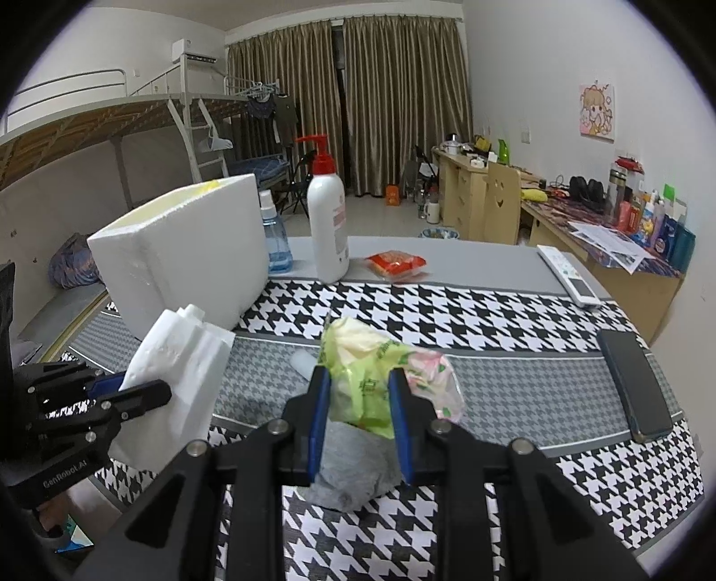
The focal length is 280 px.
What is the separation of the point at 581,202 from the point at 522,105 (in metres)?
1.31

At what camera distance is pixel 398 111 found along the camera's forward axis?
293.0cm

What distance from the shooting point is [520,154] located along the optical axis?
1.72 metres

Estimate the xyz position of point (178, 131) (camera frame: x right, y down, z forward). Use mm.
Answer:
(-2107, -2029, 2211)

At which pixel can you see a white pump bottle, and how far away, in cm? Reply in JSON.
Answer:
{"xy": [328, 224], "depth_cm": 33.3}

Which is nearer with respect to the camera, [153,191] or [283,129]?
[153,191]

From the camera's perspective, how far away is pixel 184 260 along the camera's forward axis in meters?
0.22

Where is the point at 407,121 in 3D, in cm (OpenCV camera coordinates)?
(65.0, -241.7, 299.1)

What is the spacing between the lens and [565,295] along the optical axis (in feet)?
1.09

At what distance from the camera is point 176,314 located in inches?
6.07

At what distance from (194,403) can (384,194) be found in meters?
3.80

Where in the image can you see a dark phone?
(636,385)

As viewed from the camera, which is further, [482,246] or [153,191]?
[153,191]

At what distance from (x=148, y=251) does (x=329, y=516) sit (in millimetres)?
249

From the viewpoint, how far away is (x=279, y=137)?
2.91 meters

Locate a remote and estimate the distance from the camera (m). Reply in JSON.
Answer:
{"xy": [568, 275], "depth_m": 0.342}

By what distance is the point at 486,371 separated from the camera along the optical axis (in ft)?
0.79

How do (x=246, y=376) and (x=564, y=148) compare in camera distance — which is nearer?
(x=246, y=376)

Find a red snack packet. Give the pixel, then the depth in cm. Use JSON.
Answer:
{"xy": [394, 264], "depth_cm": 37.2}

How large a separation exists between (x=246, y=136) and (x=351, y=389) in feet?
14.27

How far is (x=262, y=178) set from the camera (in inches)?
112.73

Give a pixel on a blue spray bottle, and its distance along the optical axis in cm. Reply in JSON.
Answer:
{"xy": [274, 242], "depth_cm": 39.3}
